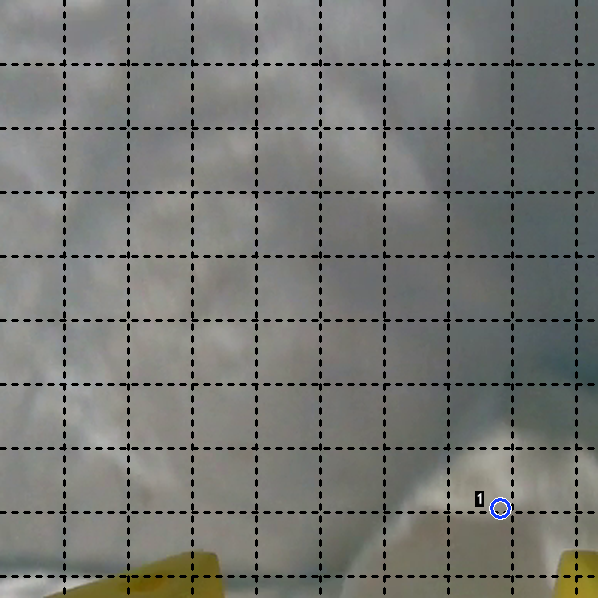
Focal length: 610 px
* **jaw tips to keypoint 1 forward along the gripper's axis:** 4 cm
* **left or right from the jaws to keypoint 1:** right
